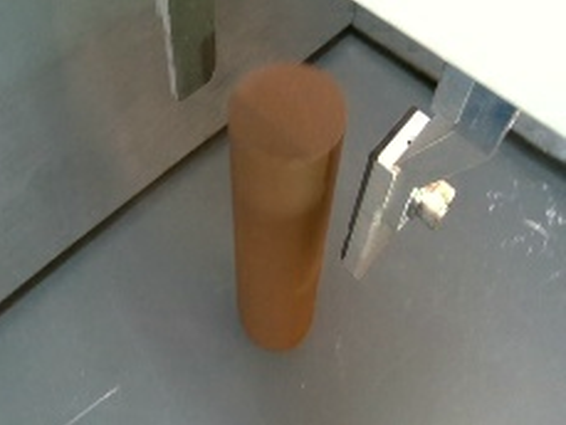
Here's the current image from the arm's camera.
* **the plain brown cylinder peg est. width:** 3.6 cm
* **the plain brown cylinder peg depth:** 12.8 cm
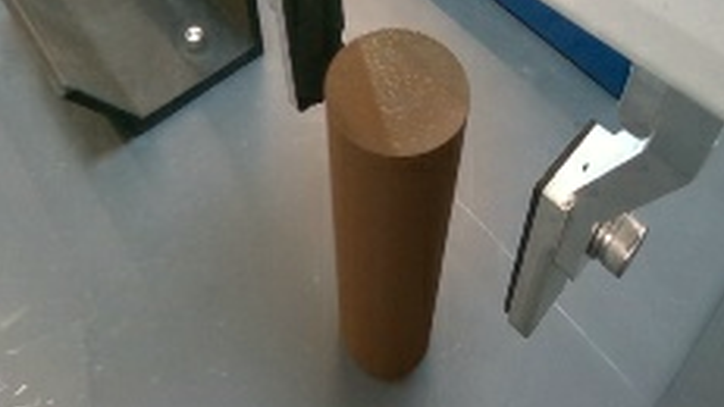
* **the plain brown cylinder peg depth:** 13.2 cm
